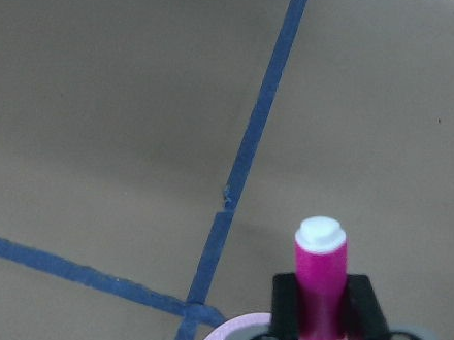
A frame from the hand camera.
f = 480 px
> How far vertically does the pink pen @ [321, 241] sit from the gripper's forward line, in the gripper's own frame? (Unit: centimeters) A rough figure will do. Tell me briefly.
3 cm up in the tool frame.
